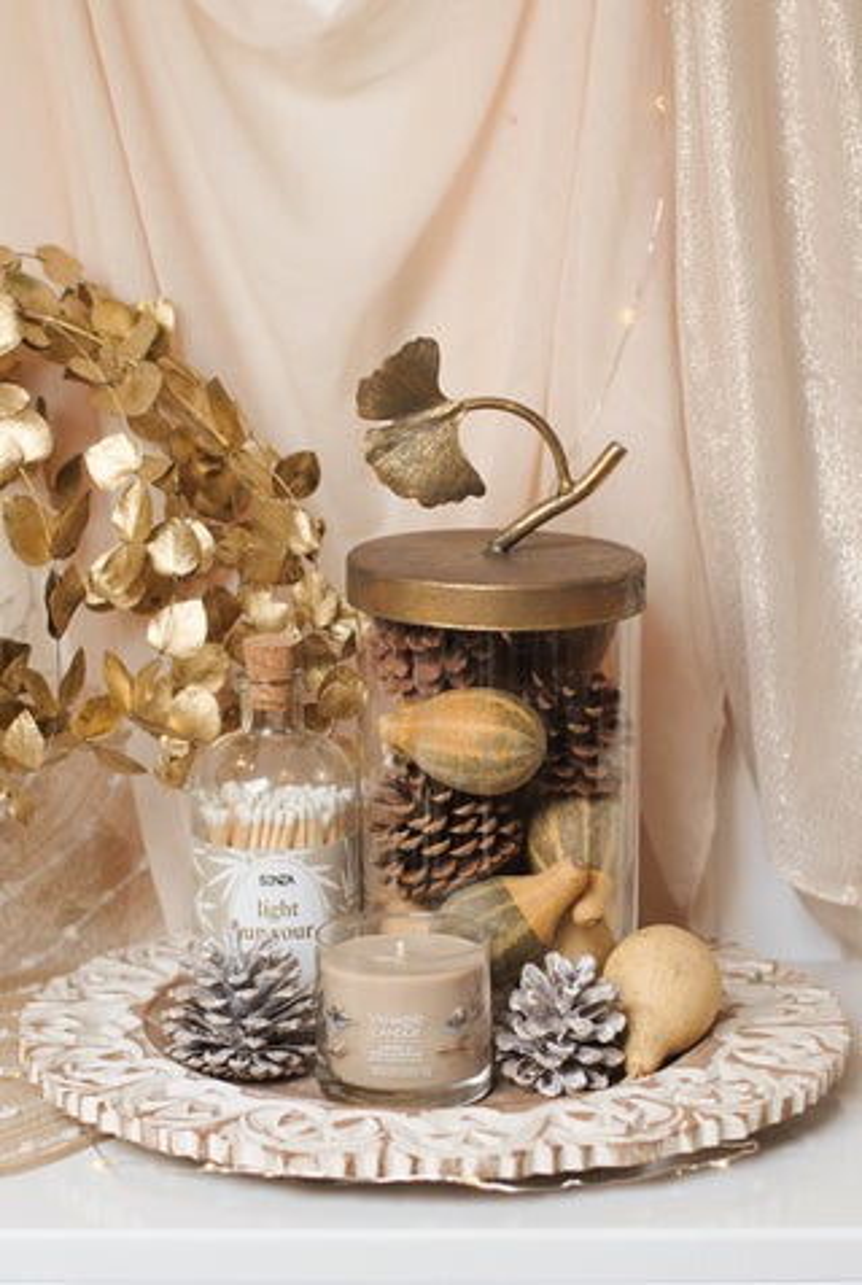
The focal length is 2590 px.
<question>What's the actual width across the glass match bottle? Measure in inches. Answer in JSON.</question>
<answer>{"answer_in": 2.2}</answer>
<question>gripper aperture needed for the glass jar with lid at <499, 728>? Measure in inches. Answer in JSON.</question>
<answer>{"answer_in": 3.7}</answer>
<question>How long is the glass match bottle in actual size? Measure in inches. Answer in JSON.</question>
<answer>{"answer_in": 4.7}</answer>
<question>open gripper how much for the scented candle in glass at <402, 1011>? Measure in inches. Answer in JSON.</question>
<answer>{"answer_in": 2.2}</answer>
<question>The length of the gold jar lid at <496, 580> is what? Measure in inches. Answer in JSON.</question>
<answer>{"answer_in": 3.9}</answer>
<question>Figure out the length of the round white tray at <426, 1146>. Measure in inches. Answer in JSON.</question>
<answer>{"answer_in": 9.9}</answer>
